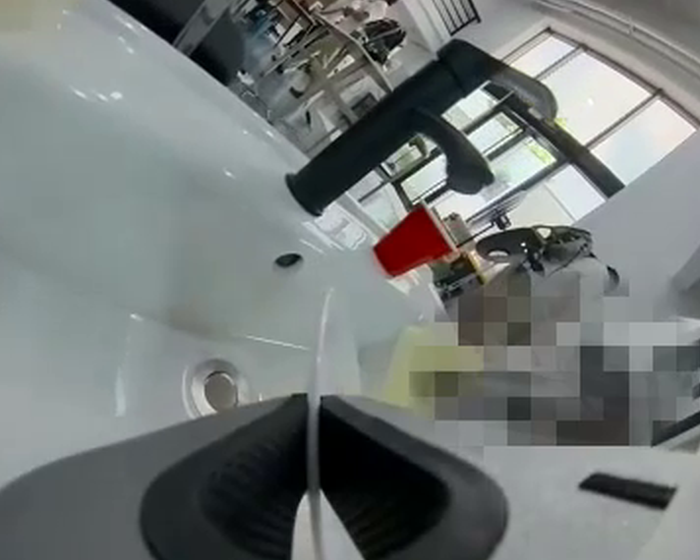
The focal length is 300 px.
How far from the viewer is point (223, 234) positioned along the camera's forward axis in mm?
188

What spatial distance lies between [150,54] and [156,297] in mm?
179

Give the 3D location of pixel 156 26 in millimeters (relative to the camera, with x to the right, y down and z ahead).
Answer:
(-264, -357, 277)

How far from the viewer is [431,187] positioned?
4.753 meters

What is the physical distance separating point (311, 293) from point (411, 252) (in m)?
0.123

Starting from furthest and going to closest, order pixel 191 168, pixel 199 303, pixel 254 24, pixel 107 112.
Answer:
pixel 254 24
pixel 199 303
pixel 191 168
pixel 107 112

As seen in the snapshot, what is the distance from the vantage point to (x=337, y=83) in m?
1.643

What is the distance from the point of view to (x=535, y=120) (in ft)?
12.821

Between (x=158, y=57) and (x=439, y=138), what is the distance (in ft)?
0.665

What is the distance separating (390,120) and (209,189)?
0.137 meters

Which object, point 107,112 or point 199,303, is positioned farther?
point 199,303

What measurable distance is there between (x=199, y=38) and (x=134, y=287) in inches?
14.28

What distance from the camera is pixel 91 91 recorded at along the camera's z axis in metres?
0.095

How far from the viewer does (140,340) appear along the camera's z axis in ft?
0.672

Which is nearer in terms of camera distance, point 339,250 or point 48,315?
point 48,315

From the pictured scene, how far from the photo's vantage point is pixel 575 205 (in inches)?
133.60

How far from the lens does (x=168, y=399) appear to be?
8.16 inches

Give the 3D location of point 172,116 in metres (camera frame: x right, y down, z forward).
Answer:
(-0.103, -0.096, 0.141)

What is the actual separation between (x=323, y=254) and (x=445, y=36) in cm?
666.9

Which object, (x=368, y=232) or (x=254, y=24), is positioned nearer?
(x=368, y=232)

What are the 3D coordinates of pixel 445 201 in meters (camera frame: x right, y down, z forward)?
(1.512, -1.212, 4.524)

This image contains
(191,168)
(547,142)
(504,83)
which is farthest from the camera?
(547,142)

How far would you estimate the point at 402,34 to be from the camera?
1734 mm
